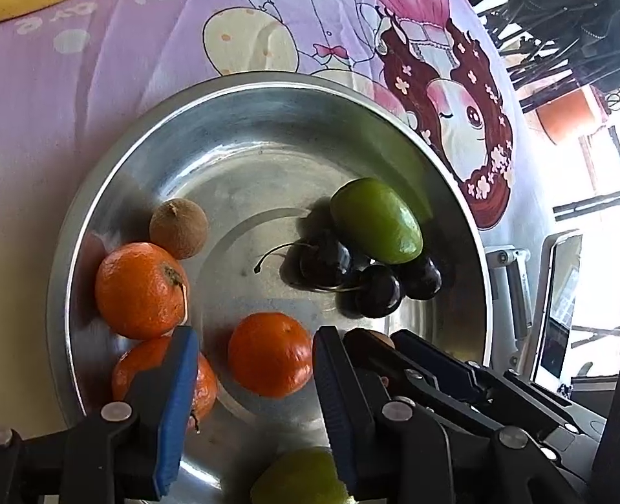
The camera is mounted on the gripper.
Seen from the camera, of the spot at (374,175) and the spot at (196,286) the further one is the spot at (374,175).
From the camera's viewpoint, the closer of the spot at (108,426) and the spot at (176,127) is the spot at (108,426).
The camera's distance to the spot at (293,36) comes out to 217 mm.
